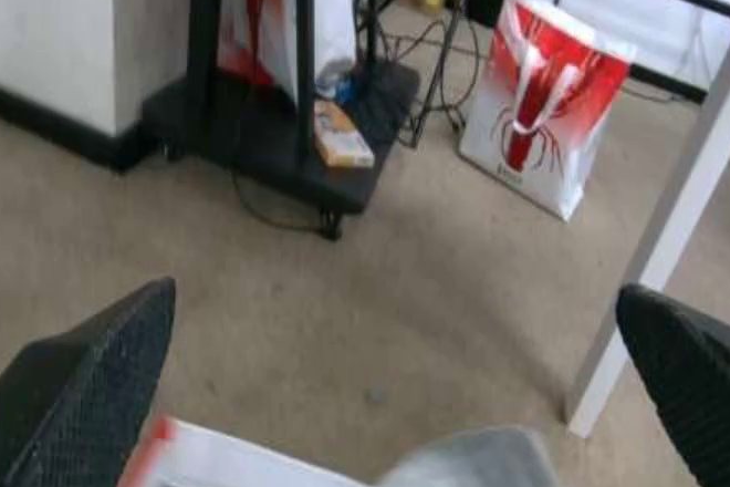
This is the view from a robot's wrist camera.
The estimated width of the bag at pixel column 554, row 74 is 27.2 centimeters.
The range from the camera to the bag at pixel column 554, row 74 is 113.3 centimeters.
